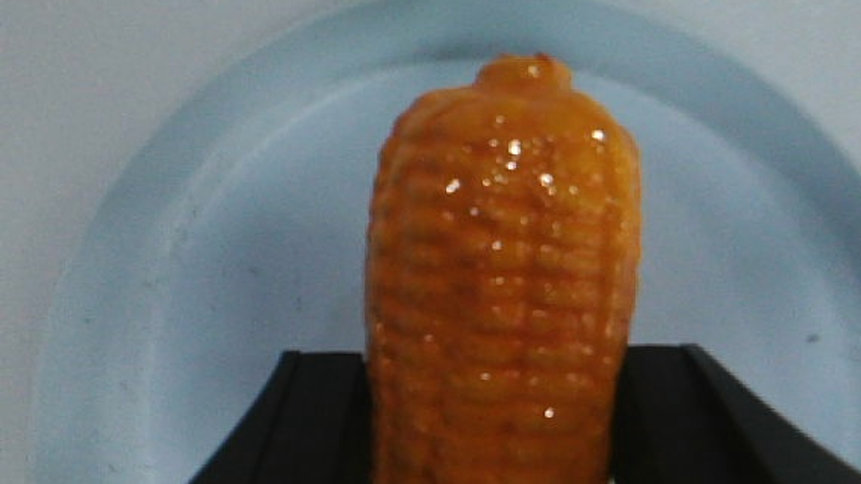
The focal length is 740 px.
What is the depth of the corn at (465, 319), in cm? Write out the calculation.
True span ~ 3.8 cm
Edges: (368, 318), (629, 323)
Span in the image = sqrt((629 - 368)**2 + (323 - 318)**2) = 261 px
Distance from the camera = focal length * true span / span in the image = 740 * 3.8 / 261 = 10.8 cm
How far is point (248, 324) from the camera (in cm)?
16.6
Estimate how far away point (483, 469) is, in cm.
9.9
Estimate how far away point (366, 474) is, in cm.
10.4
